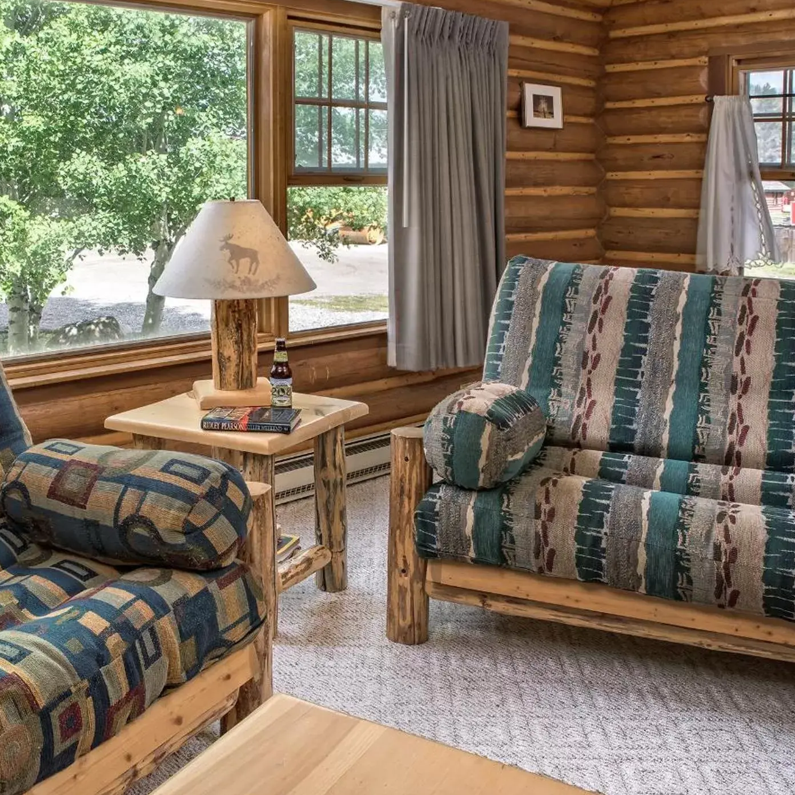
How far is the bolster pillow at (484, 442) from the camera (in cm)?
288.3
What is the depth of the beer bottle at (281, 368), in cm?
319.3
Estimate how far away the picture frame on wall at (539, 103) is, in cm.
551.6
